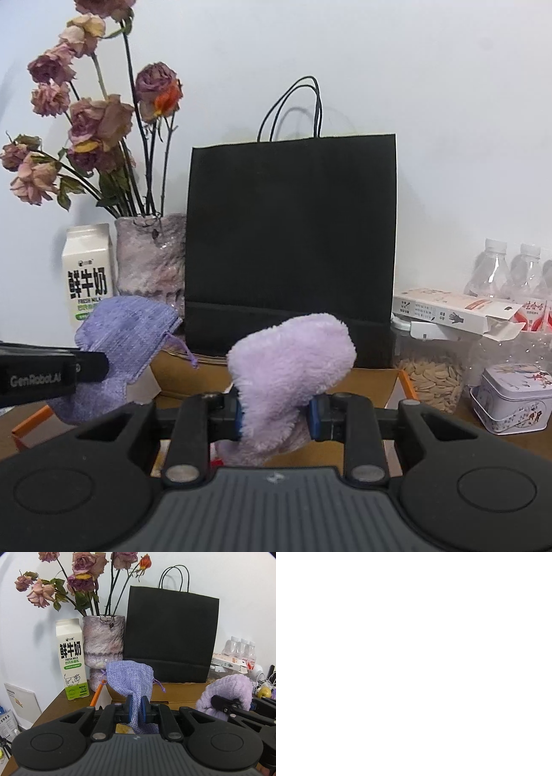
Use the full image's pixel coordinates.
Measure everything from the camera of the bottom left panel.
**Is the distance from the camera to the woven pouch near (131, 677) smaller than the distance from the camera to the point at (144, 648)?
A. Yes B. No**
A. Yes

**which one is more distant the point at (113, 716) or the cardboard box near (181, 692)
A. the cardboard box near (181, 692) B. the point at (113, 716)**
A. the cardboard box near (181, 692)

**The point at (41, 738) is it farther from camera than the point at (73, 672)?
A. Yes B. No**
B. No

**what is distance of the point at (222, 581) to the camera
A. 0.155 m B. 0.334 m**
B. 0.334 m

